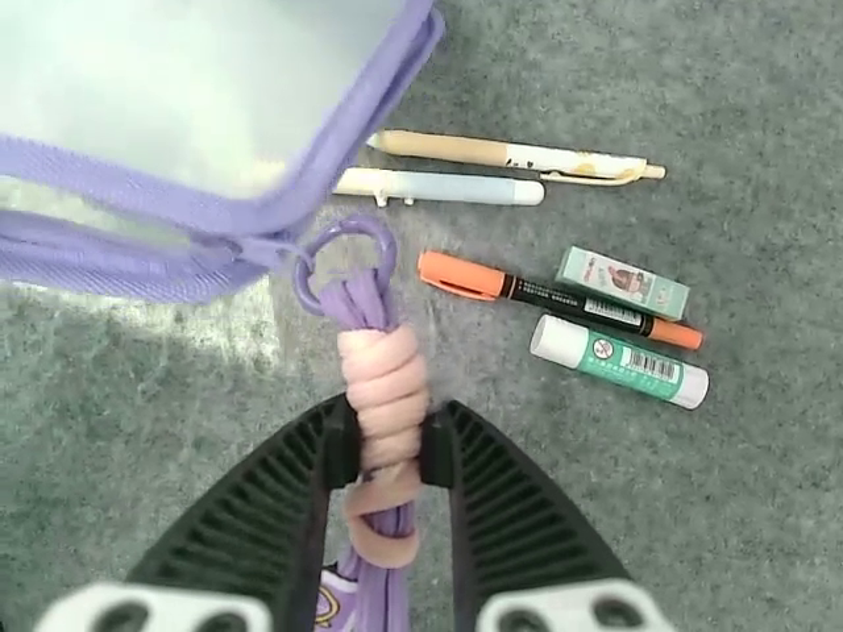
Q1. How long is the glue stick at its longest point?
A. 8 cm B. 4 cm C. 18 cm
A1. A

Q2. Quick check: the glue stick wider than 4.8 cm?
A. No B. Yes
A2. A

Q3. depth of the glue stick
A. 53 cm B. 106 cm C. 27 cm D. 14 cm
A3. C

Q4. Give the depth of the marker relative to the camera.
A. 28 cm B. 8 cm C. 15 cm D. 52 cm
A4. A

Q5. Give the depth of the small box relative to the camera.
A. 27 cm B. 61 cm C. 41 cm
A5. A

